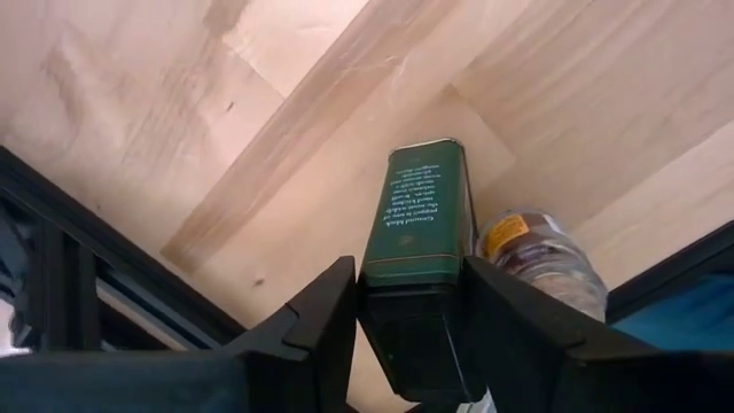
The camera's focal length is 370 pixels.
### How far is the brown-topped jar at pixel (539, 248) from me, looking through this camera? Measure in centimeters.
About 14.8 centimeters from the camera.

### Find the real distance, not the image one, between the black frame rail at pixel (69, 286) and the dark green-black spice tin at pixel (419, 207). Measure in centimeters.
Straight line: 17.2 centimeters.

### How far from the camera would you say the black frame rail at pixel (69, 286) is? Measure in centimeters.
Estimated at 17.4 centimeters.

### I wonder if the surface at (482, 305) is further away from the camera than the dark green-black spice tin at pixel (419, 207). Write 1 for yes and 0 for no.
0

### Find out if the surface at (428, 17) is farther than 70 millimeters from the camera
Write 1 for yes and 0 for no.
1

